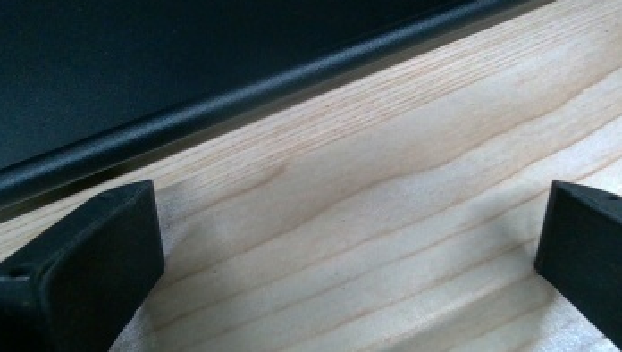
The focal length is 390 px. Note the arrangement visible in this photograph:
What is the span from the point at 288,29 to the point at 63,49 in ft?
0.220

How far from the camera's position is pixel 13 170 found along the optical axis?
0.082 m

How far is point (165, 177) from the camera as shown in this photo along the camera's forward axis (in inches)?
3.89

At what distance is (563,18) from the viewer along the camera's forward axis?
125 millimetres

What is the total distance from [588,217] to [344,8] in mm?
90

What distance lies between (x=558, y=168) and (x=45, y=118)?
13.6 centimetres

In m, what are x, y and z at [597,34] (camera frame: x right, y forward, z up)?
(0.091, 0.122, 0.045)

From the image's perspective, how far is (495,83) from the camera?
0.113m

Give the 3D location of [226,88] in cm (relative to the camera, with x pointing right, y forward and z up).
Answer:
(-2.1, 9.6, 2.2)

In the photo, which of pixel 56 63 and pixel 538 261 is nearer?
pixel 538 261

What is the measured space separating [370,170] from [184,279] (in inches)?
2.05

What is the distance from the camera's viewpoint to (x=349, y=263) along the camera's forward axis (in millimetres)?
90

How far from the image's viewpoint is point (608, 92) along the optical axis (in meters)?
0.112

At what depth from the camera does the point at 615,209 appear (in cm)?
6.4

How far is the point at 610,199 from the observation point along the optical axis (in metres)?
0.068

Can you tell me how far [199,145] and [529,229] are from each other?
86 mm

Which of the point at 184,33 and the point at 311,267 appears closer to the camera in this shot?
the point at 311,267

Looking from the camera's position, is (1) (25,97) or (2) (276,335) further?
(1) (25,97)

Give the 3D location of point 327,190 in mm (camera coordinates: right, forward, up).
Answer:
(4, 98, -4)

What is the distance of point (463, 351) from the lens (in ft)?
0.268

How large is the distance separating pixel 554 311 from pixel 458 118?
0.053 metres
